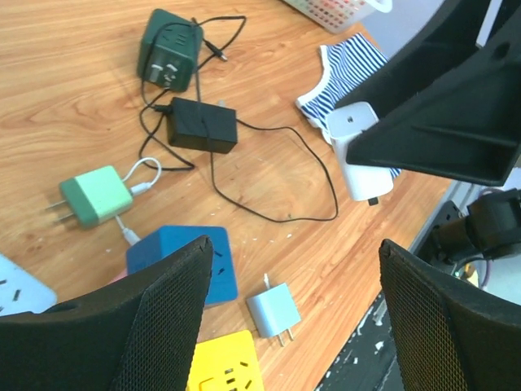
(1) The black adapter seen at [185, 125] stays put; if you carried the plug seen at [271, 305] there, would you move it right or left across the image?
Solution: Left.
(2) If the fingers spread to 90 mm, is the black adapter narrow enough for them?
Solution: Yes.
(3) To reach the green charger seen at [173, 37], does the plug need to go left or right, judging by the image?
Solution: Left.
(4) Moving the green charger toward the black adapter: up or down, as seen in the picture?
Solution: Down.
(5) When the black adapter is moved to the plug, is the motion up or down in the image?
Solution: Down.
